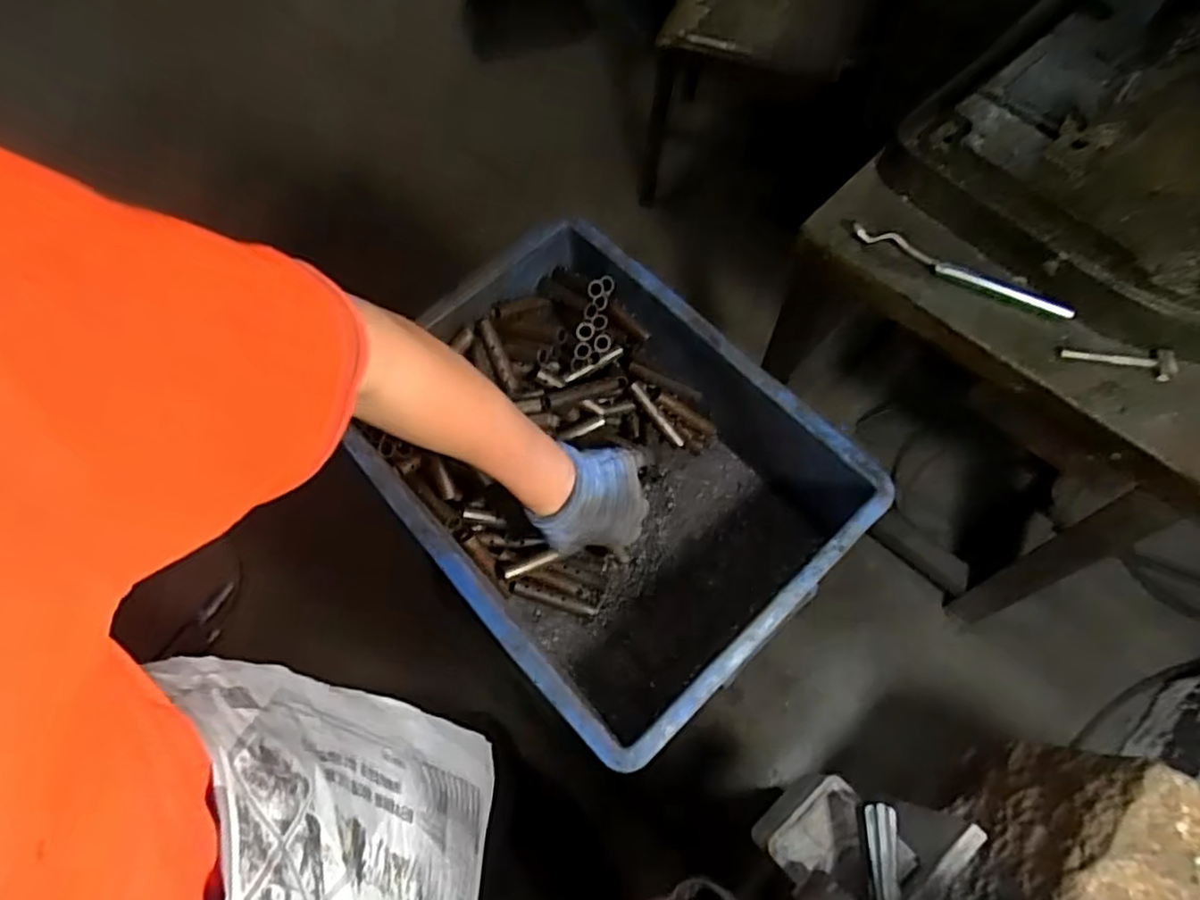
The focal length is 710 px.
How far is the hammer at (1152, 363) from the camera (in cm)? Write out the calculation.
Edge pixels: (1059, 358), (1177, 361)
True span across the view ≈ 12.2 cm
Span in the image = √((1177 - 1059)² + (361 - 358)²) = 118 px
Depth = focal length × true span / span in the image = 710 × 12.2 / 118 = 73.4 cm
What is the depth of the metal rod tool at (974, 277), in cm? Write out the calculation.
Edge pixels: (849, 223), (1071, 319)
True span across the view ≈ 26.6 cm
Span in the image = √((1071 - 849)² + (319 - 223)²) = 242 px
Depth = focal length × true span / span in the image = 710 × 26.6 / 242 = 78.0 cm
